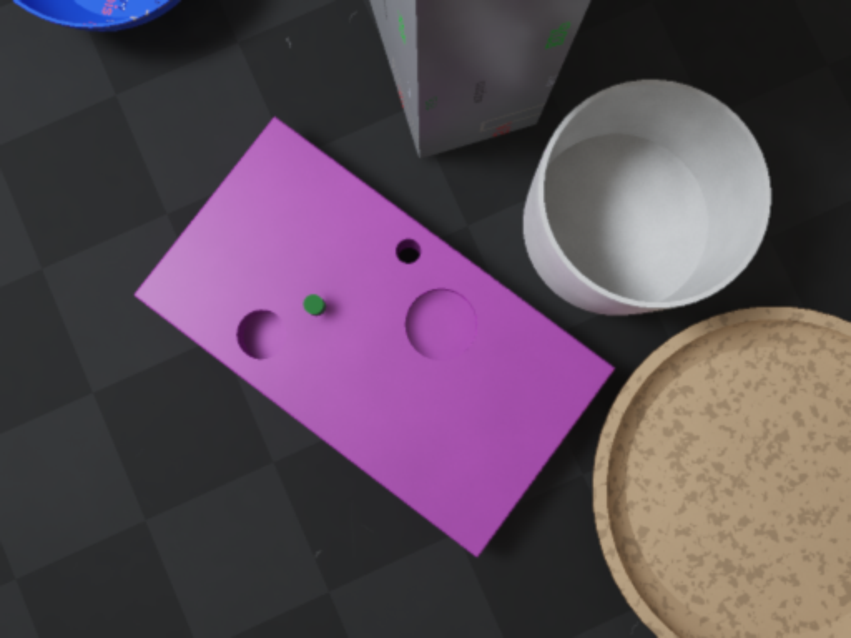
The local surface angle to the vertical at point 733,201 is 2 degrees.
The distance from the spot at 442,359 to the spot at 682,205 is 11 cm.
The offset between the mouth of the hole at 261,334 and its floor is 1 cm.
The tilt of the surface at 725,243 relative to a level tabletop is 88 degrees.
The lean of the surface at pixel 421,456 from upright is 90 degrees.
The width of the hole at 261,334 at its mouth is 2 cm.
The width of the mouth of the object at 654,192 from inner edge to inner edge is 7 cm.
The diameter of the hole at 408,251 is 1 cm.
